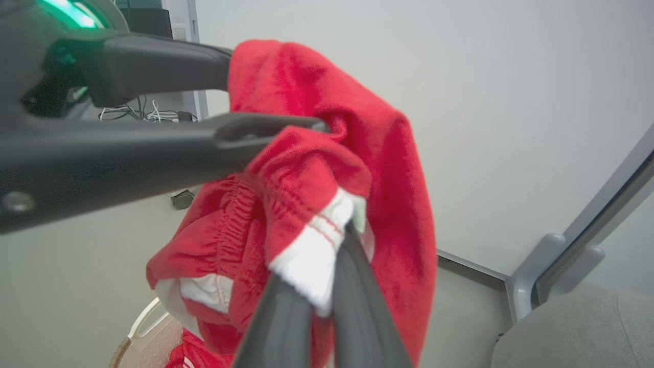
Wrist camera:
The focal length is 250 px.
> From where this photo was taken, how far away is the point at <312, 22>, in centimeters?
51.6 centimeters
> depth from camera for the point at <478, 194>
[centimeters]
54.1 centimeters
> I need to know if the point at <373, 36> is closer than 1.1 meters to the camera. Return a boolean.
true
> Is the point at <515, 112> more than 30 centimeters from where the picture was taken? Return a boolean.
true
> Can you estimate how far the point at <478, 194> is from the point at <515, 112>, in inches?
7.2 inches
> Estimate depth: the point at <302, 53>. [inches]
3.2 inches
